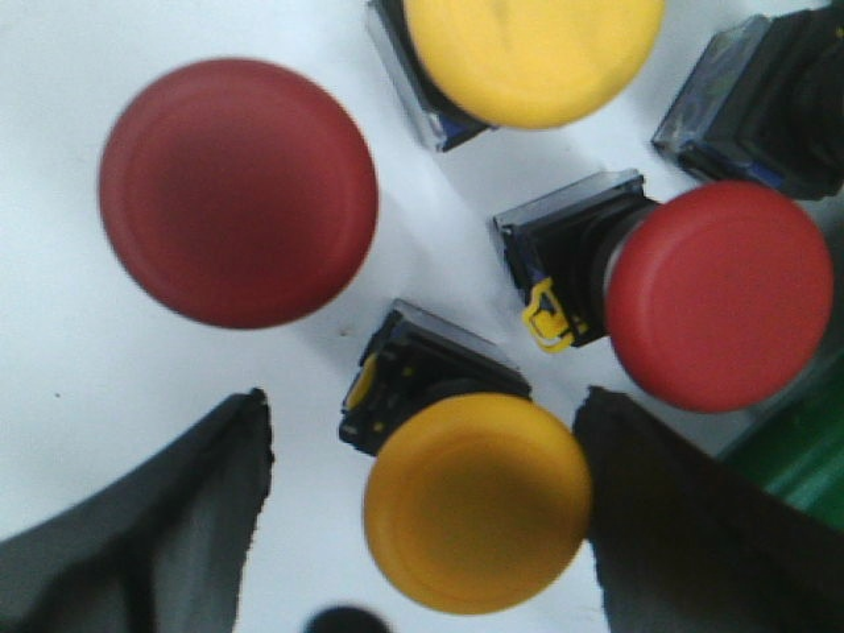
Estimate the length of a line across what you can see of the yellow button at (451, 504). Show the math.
True size ≈ 3.7 cm
Edges: (364, 504), (590, 504)
Apparent size = 590 - 364 = 226 px
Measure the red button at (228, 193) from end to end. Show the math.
True size ≈ 3.7 cm
Edges: (100, 193), (376, 193)
Apparent size = 376 - 100 = 276 px
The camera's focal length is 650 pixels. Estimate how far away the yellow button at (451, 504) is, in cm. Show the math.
Depth = focal length · true size / apparent size = 650 · 3.7 / 226 = 10.6 cm
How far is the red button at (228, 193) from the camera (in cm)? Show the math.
Depth = focal length · true size / apparent size = 650 · 3.7 / 276 = 8.7 cm
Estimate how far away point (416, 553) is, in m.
0.103
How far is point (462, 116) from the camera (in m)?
0.139
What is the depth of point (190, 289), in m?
0.090
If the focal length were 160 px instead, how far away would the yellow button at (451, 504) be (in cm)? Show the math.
Depth = focal length · true size / apparent size = 160 · 3.7 / 226 = 2.6 cm
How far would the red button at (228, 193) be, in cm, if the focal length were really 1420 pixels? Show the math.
Depth = focal length · true size / apparent size = 1420 · 3.7 / 276 = 19.0 cm
